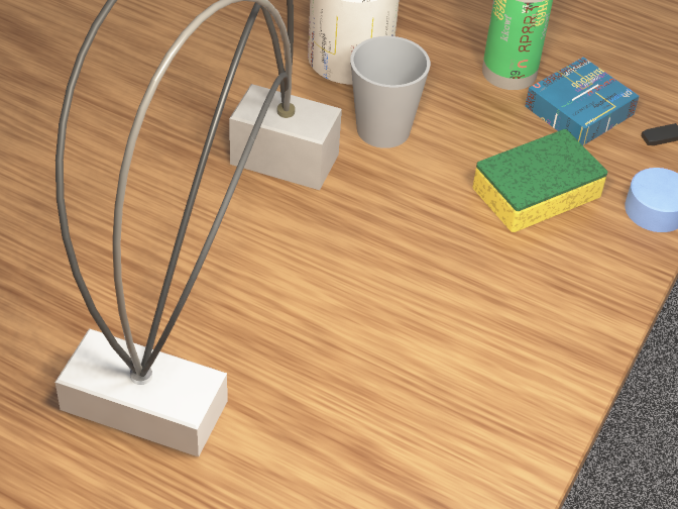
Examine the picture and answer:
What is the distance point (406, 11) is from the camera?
1.409 meters

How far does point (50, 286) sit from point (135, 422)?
178 mm

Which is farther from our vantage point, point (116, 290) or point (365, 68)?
point (365, 68)

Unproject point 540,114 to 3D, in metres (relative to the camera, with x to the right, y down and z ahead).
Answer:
(0.200, -0.139, 1.300)

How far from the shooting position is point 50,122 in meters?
1.263

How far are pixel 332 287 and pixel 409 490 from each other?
0.212 metres

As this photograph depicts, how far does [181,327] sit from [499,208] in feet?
1.027

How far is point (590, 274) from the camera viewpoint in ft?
3.825

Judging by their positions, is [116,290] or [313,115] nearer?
[116,290]

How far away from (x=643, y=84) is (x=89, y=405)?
671mm

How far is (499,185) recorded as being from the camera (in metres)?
1.187

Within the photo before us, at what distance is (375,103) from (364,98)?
1.2 cm

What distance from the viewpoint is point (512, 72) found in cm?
131.3

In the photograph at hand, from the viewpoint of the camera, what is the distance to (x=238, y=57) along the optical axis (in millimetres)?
1002

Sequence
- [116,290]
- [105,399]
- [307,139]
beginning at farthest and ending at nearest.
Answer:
[307,139]
[105,399]
[116,290]

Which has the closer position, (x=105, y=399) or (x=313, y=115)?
(x=105, y=399)

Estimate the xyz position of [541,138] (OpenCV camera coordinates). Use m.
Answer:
(0.190, -0.109, 1.232)

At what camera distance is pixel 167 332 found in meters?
0.937

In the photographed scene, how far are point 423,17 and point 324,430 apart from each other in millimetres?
546

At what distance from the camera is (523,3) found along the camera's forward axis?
125.1 cm

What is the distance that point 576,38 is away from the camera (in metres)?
1.392

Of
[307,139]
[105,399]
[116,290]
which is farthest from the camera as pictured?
[307,139]

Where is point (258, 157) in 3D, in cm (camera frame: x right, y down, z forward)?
(-7.4, -9.0, 121.4)
